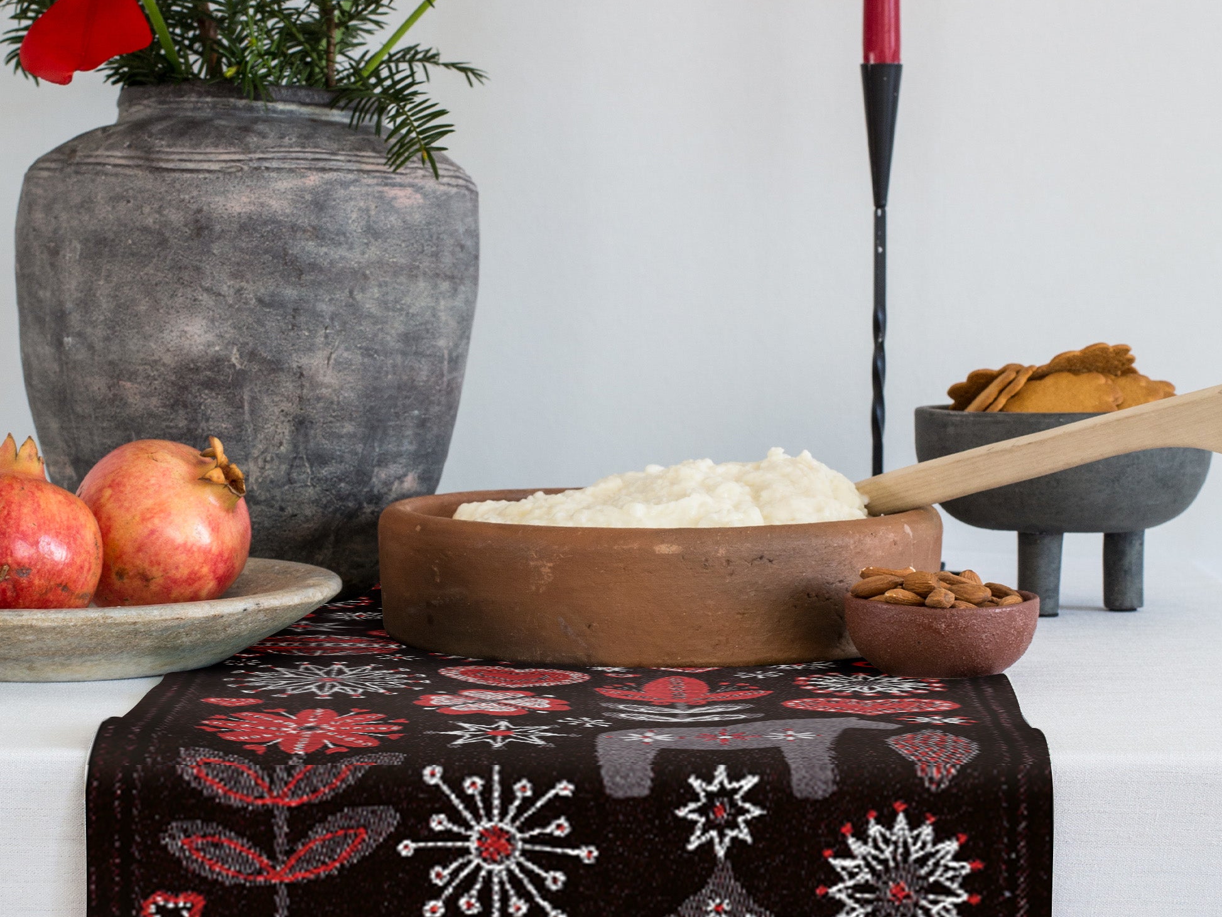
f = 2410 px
Q1. Along the viewing direction, how far away is the stone dish @ (630, 585), in inches? Roughly is fine.
A1. 37 inches.

Q2. Along the viewing direction, how far away is pixel (515, 225), in inches? Roughly is fine.
A2. 53 inches.

Q3. Along the viewing direction, how far away is the black iron candle holder @ (881, 154), in inches? Roughly is fine.
A3. 46 inches.

Q4. Along the viewing direction, how far away is the gray stone vase @ (252, 305), in inches? Roughly is fine.
A4. 43 inches.

Q5. Along the viewing direction, how far away is the wooden spoon @ (1099, 436), in inches? Roughly is fine.
A5. 39 inches.

Q6. Along the viewing direction, how far away is pixel (616, 142), in inches? Roughly is fine.
A6. 52 inches.

Q7. The wooden spoon @ (1099, 436) to the stone dish @ (630, 585), how far, in inches? Roughly is fine.
A7. 8 inches.

Q8. What's the z-distance of pixel (262, 888) from the camera, in inches? Roughly is fine.
A8. 31 inches.

